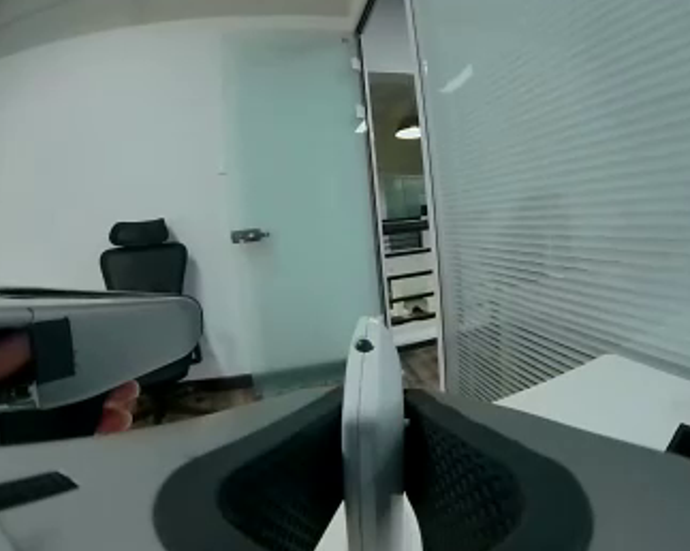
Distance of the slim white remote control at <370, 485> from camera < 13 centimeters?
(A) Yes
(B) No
A
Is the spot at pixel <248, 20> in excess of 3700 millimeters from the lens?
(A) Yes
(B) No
B
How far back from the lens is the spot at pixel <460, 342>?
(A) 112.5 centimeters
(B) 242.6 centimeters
A
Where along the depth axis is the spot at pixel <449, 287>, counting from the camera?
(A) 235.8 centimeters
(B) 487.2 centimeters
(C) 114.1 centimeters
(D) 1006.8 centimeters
C
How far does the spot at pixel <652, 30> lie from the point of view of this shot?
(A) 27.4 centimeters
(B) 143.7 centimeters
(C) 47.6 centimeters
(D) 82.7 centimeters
A
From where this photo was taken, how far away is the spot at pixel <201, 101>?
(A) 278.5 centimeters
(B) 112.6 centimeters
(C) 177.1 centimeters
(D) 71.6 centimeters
C
